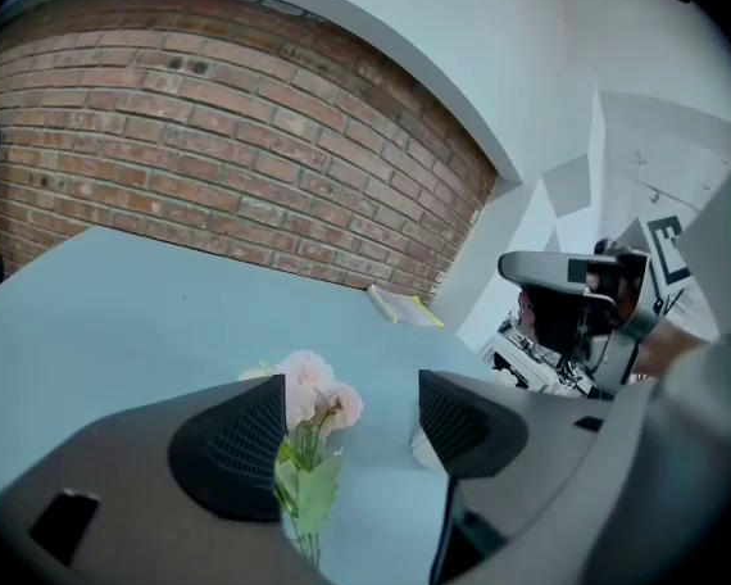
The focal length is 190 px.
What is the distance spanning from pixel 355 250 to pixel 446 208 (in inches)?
15.38

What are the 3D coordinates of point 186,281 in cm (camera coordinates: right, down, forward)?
(-34.9, -1.6, 29.3)

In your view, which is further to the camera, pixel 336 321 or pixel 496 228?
pixel 496 228

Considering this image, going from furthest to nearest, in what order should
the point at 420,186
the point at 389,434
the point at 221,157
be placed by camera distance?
the point at 420,186
the point at 221,157
the point at 389,434

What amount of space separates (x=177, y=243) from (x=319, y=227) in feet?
1.277

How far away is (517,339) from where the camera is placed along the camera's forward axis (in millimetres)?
979

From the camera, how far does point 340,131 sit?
1.312ft

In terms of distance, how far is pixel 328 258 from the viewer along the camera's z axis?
577mm

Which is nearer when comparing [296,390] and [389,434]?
[296,390]

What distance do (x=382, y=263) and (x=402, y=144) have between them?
39.0cm

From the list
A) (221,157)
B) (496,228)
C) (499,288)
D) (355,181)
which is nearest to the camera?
(221,157)

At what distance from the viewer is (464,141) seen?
54.5cm

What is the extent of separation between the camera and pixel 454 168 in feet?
1.936

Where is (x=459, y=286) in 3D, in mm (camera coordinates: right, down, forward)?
(408, -22, 800)

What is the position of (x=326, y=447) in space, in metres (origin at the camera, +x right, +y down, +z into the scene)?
(-0.042, 0.178, 0.188)

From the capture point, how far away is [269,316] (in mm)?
344

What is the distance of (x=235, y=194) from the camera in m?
0.377

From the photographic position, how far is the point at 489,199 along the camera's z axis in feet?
2.368

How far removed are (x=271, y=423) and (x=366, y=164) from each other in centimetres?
57.8

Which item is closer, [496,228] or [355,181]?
[355,181]

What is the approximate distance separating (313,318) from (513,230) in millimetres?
781

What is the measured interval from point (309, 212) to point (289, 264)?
0.534 feet

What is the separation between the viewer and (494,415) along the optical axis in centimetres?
4.7
